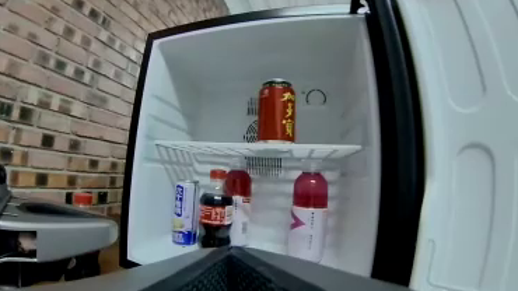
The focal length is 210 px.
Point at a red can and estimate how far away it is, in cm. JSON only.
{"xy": [277, 95], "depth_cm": 34.5}
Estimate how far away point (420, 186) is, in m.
0.16
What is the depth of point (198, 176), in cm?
53.0
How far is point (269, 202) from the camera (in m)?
0.47
